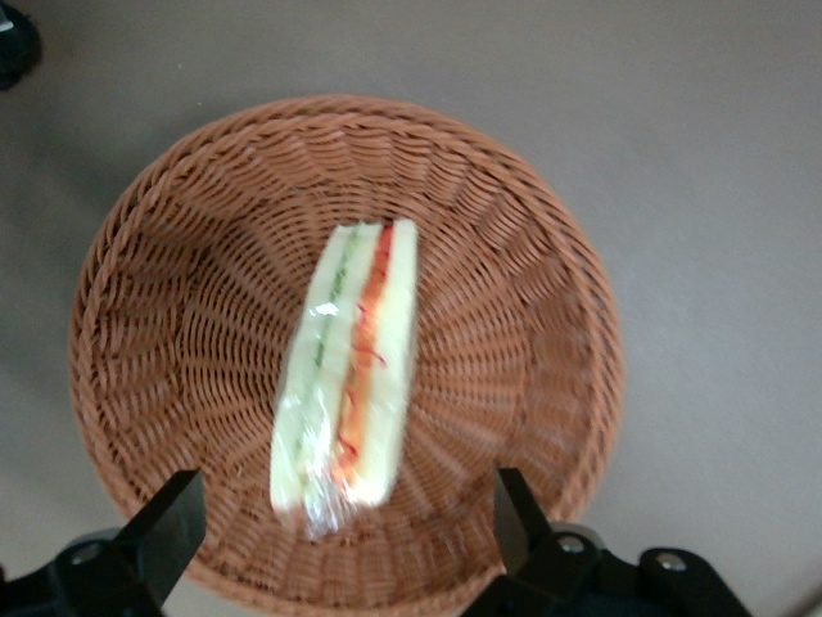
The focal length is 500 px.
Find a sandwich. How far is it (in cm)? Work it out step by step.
Location: (349, 361)
Edges: (285, 366), (408, 383)
Size in the image = sqrt((408 - 285)^2 + (383 - 366)^2) = 124 px
Actual size: about 5.5 cm
Distance from the camera = focal length * actual size / size in the image = 500 * 5.5 / 124 = 22.2 cm
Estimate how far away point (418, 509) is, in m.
0.319
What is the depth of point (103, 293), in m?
0.251
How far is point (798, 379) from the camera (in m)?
0.306
